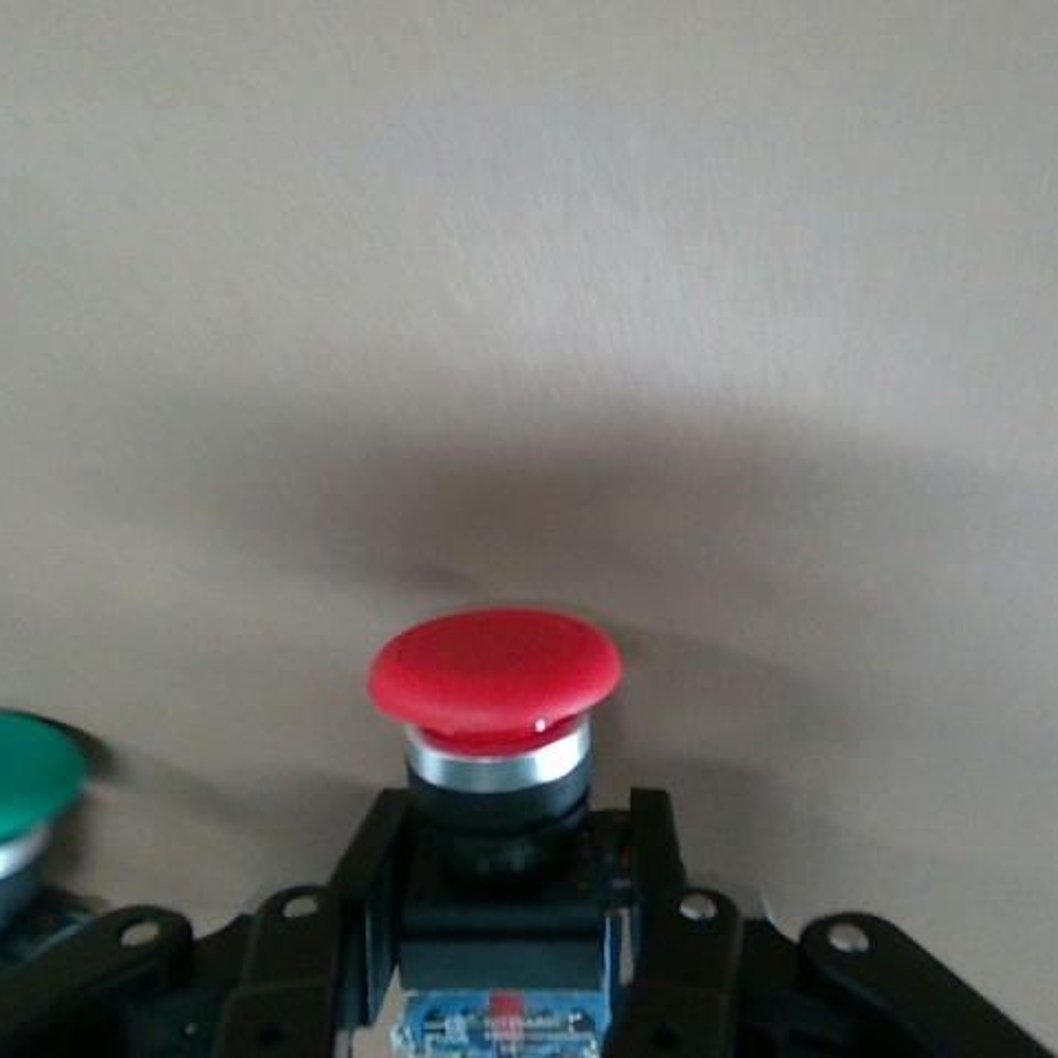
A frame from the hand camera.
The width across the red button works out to 3.8 cm.
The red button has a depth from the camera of 12.6 cm.
